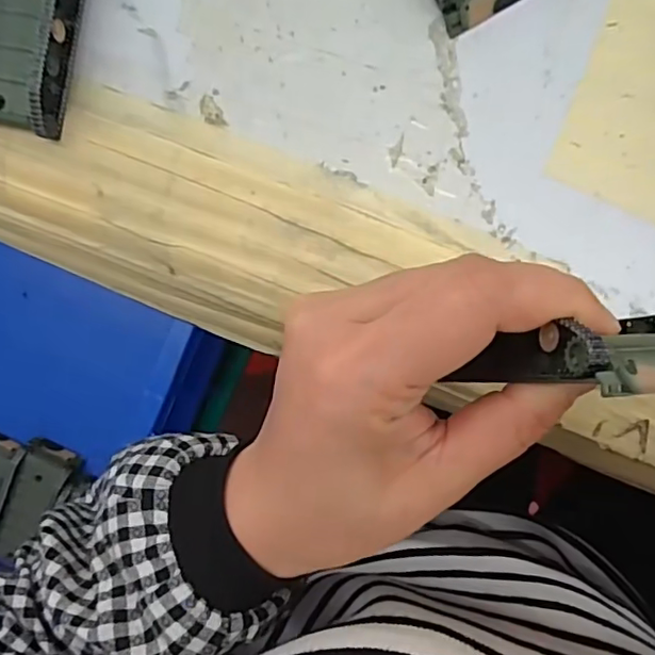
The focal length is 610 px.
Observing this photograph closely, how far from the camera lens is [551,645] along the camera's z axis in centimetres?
21.0

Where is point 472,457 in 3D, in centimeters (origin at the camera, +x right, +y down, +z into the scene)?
(4.1, 3.7, 16.4)

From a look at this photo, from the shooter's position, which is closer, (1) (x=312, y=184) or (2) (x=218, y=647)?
(2) (x=218, y=647)

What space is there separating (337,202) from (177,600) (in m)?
0.162

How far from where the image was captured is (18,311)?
0.495 meters

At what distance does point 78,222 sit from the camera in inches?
10.98

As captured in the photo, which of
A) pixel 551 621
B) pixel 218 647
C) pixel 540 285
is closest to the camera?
pixel 540 285

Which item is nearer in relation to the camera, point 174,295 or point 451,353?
point 451,353

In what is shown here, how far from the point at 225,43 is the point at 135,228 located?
0.083m

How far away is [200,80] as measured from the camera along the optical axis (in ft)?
0.908

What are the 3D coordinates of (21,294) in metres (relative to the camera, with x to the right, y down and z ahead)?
(-0.230, -0.020, 0.491)

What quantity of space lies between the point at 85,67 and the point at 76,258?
78 millimetres

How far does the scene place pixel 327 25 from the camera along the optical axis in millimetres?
267

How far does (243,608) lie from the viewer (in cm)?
20.7

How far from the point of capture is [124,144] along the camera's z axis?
0.274m

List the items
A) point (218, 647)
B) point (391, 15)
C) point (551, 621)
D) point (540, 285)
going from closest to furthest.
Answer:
point (540, 285) → point (218, 647) → point (551, 621) → point (391, 15)

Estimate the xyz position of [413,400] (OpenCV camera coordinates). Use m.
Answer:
(0.023, 0.020, 0.154)

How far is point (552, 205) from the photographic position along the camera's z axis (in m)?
0.245

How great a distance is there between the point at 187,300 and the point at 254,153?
0.067 meters

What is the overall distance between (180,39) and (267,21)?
38 millimetres

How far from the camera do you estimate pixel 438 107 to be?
256 millimetres

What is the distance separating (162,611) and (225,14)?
0.233 metres

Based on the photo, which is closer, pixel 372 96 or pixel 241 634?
pixel 241 634
